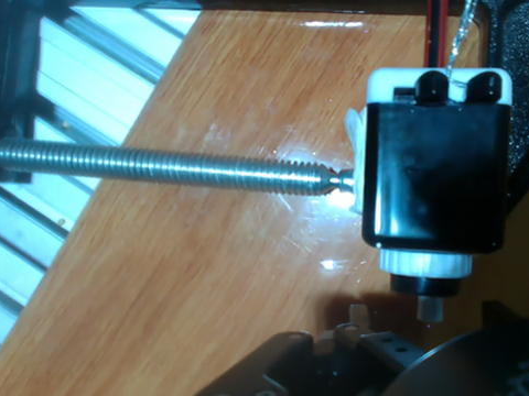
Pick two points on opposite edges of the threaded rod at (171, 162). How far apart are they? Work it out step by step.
True size ≈ 1.4 cm
Edges: (170, 183), (173, 151)
Apparent size = √((173 - 170)² + (183 - 151)²) = 32 px
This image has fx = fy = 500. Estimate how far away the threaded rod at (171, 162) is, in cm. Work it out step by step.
Depth = focal length · true size / apparent size = 500 · 1.4 / 32 = 21.9 cm
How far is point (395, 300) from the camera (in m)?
0.24
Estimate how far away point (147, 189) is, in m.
0.25
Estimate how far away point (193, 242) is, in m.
0.24
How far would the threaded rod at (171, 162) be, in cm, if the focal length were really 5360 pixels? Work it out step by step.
Depth = focal length · true size / apparent size = 5360 · 1.4 / 32 = 234.5 cm
